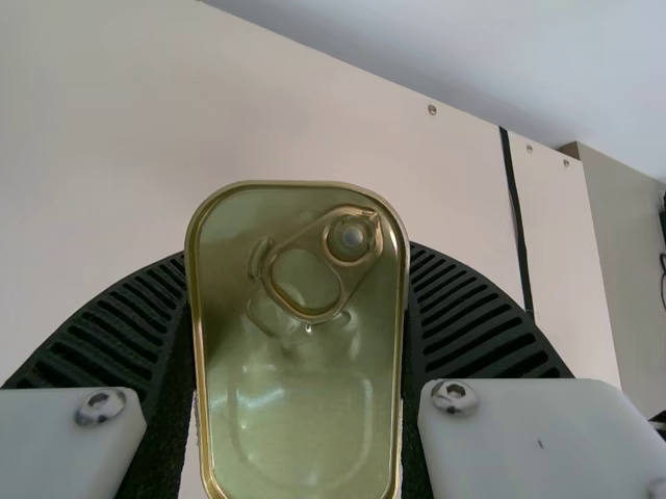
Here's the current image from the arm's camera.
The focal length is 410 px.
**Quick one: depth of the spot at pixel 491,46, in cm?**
It's about 54 cm away.

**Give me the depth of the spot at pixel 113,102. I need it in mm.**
About 302 mm from the camera.

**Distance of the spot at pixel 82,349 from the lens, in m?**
About 0.08 m from the camera.

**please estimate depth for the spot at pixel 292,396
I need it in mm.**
Around 108 mm.

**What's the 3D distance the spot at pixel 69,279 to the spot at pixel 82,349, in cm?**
Roughly 22 cm.

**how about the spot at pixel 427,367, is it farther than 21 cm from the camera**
no

